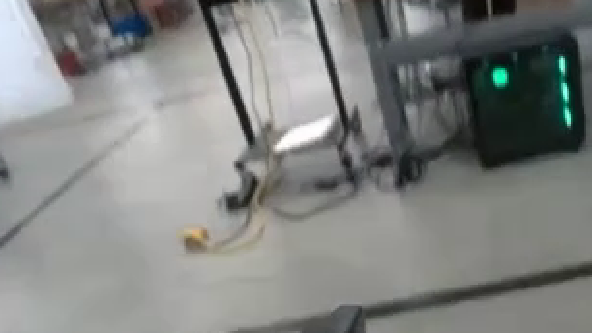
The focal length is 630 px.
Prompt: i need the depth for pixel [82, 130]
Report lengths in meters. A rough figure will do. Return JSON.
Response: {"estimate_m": 5.1}

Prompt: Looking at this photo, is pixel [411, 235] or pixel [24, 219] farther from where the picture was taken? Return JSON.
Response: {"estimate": "pixel [24, 219]"}

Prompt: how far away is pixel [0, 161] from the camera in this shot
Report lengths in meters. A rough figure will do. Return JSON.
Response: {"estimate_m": 4.6}

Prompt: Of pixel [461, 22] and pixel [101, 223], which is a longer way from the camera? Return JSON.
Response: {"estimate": "pixel [101, 223]"}

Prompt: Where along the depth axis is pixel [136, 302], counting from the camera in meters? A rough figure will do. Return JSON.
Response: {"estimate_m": 2.4}

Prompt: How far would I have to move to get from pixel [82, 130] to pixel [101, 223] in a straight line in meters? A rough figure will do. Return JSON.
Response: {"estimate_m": 2.0}

